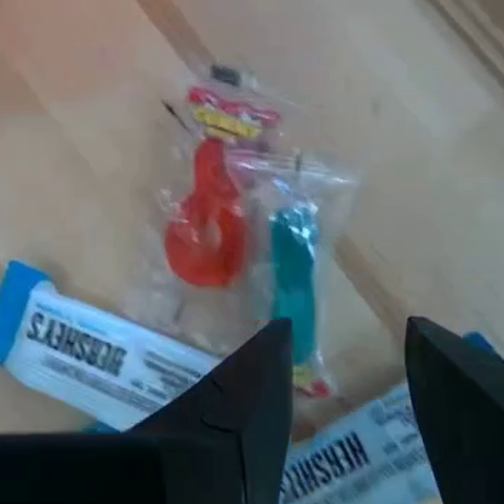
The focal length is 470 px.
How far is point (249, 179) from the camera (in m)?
0.133
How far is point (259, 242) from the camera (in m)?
0.136
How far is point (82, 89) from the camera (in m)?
0.145
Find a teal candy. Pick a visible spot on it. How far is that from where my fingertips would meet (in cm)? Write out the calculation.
Where the fingertips would meet: pixel (358, 336), depth ≈ 10.9 cm
Teal candy: pixel (294, 229), depth ≈ 13.0 cm
Ahead = object depth - fingertip depth = 13.0 - 10.9 = 2.1 cm
Right of the fingertips ≈ -1.6 cm
Down from the fingertips ≈ -2.6 cm
Distance = √(ahead² + right² + down²) = √(2.1² + (-1.6)² + (-2.6)²) = 3.7 cm
